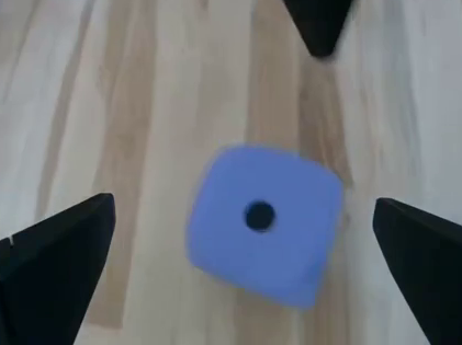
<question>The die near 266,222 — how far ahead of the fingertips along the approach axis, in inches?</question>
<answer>2.7 inches</answer>
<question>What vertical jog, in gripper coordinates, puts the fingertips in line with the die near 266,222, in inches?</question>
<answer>Down: 1.9 inches</answer>
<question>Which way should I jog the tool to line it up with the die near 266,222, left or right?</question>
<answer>Right</answer>
